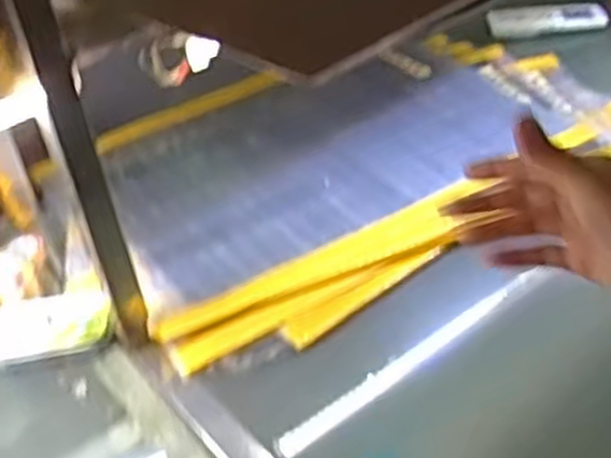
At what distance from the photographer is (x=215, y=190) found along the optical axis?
981 millimetres

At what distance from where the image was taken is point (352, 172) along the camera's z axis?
979 mm

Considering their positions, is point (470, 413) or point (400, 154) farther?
point (400, 154)

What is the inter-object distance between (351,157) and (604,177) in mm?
555

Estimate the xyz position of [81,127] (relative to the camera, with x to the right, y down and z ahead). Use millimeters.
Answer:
(-173, -78, 662)

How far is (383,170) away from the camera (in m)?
0.969

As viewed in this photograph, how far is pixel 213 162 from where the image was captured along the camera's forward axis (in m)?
1.024

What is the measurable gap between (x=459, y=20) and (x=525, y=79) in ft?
0.485

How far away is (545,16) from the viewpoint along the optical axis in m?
1.190

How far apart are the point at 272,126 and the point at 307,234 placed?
0.240 meters

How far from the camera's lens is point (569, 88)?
106.1 centimetres

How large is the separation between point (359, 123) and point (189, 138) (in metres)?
0.212

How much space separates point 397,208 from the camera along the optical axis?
2.978 feet

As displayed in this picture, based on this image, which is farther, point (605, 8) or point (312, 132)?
point (605, 8)

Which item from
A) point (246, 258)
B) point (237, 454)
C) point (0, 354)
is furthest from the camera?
point (246, 258)

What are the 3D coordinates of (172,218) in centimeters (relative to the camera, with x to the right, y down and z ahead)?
(-14.6, -1.1, 94.4)

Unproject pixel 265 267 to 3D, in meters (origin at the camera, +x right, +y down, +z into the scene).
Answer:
(-0.040, 0.038, 0.857)

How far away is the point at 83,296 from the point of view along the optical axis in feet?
2.626

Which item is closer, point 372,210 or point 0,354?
point 0,354

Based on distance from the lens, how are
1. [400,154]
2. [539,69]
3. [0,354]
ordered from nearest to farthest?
[0,354]
[400,154]
[539,69]

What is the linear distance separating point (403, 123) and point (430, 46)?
0.668 ft

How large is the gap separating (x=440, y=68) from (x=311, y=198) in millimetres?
326

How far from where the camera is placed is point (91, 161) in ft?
2.221
